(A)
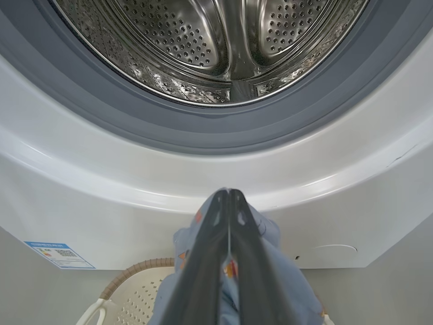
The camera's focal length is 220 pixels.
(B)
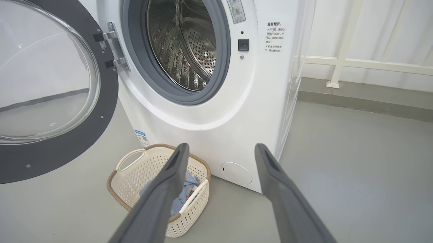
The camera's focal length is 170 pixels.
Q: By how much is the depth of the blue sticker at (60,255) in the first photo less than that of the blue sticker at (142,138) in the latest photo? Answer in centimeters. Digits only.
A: 33.2
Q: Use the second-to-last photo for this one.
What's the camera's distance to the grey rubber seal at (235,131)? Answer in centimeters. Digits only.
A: 21.8
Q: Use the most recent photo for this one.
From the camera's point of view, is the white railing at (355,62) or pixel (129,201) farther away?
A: white railing at (355,62)
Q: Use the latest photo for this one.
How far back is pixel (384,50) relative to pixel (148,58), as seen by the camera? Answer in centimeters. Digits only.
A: 33.3
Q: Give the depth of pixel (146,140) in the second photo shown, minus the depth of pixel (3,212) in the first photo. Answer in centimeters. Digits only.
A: 40.4
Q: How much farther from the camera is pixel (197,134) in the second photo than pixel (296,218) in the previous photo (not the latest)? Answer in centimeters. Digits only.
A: 22.8
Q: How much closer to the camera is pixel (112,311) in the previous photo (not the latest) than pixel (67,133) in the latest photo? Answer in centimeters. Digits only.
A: 16.0
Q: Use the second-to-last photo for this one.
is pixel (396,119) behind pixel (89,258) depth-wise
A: No
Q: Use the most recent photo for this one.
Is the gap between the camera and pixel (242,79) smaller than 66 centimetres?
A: Yes
